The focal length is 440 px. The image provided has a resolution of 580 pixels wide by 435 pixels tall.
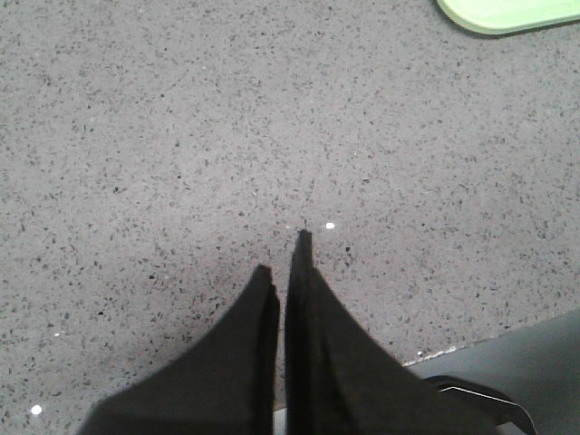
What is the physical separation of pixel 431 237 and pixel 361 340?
0.174 m

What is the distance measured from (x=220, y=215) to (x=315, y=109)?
0.283 feet

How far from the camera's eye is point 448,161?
26.0cm

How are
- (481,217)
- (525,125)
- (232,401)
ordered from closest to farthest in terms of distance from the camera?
(232,401), (481,217), (525,125)

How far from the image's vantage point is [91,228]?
0.765ft

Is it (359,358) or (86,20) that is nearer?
(359,358)

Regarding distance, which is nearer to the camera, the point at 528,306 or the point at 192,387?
the point at 192,387

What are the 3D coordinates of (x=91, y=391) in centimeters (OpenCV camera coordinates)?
(-9.2, 9.0, 20.7)

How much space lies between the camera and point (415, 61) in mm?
284

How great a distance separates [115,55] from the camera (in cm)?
27.1

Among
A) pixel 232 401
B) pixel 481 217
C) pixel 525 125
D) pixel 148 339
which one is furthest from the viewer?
pixel 525 125

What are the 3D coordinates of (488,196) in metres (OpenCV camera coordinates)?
(0.112, -0.001, 0.254)

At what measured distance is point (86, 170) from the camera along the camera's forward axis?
9.61 inches

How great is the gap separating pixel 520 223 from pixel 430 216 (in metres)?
0.050

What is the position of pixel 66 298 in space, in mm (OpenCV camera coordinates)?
(-110, 50, 220)

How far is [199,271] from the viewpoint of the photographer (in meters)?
0.229

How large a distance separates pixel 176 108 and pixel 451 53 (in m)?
0.177

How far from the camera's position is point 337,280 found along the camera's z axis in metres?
0.232

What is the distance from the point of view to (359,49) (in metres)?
0.284

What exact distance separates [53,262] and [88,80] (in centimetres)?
10.9

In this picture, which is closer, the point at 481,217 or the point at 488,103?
the point at 481,217

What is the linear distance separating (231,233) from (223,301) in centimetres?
3.6

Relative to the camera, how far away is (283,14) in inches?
11.41
